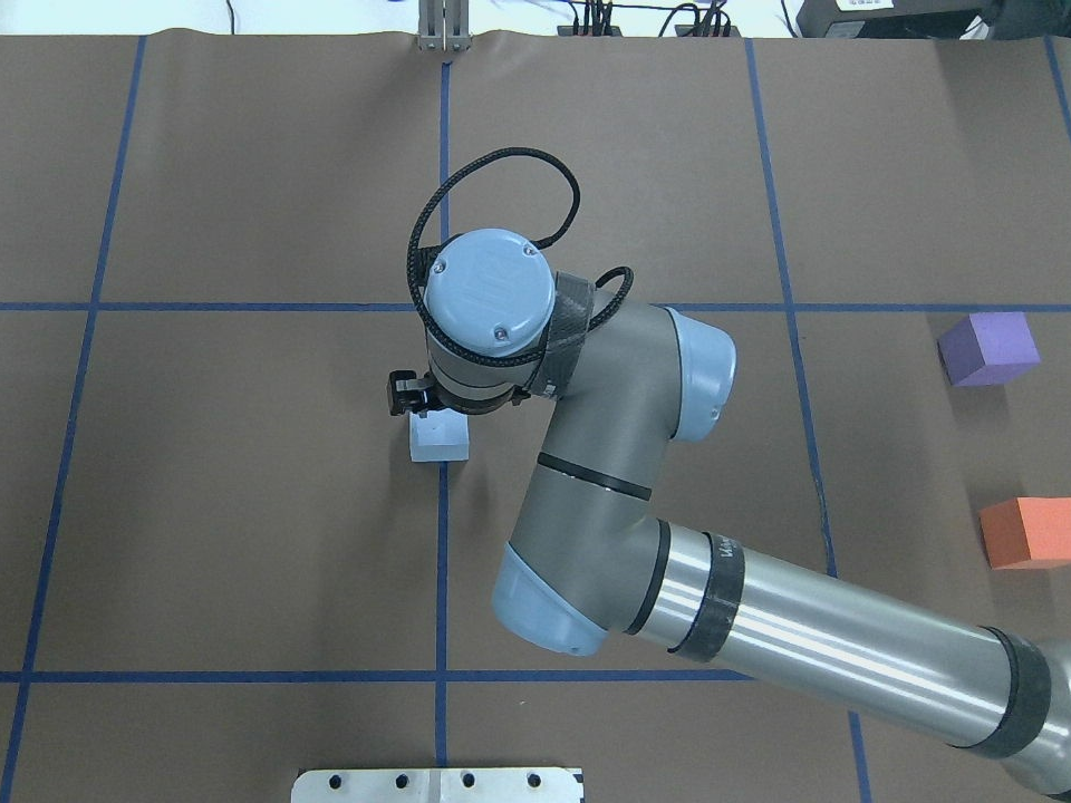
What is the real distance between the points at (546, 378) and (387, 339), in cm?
43.7
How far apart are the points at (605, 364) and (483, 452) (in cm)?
38.2
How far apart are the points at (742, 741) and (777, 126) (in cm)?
72.9
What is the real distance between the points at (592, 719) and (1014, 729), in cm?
37.1
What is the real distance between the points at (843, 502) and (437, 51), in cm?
74.1
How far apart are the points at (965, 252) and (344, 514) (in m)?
0.79
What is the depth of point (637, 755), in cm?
73.4
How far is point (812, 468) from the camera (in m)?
0.83
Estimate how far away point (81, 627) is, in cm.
76.7
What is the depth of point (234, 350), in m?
0.88
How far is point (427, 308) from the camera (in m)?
0.46
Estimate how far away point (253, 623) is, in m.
0.77
